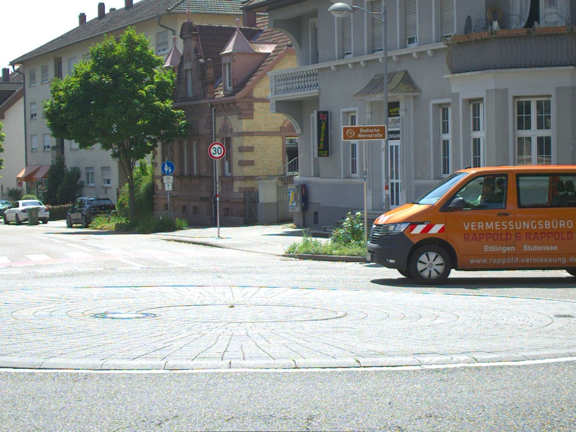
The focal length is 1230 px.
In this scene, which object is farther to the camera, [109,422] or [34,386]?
[34,386]

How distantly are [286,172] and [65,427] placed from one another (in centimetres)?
4621

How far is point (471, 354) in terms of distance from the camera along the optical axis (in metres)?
10.3

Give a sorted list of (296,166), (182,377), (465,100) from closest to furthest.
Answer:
(182,377) < (465,100) < (296,166)

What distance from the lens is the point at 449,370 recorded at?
30.9ft

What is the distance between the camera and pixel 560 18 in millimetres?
34325

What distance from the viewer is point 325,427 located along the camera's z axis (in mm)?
7412

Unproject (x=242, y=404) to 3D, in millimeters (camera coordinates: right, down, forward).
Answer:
(-299, 1228, 8110)

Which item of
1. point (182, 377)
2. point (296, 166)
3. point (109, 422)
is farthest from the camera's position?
point (296, 166)

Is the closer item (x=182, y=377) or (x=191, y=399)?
(x=191, y=399)

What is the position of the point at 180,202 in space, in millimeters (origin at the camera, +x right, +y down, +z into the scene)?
(-5341, -689, 61003)

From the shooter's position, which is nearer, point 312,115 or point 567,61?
point 567,61

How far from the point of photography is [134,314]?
46.8 feet

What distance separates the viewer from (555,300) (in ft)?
55.1

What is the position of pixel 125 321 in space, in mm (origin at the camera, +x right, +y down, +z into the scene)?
(-1748, 1128, 13244)

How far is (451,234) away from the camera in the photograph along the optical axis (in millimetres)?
20016

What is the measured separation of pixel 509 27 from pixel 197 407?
26.1m

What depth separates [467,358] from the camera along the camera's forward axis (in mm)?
10039

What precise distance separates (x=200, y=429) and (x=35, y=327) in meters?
5.60

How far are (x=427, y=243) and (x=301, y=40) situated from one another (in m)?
27.7

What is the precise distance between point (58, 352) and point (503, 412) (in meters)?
4.09

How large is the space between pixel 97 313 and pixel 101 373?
4803 millimetres

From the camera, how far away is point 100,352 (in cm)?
1027
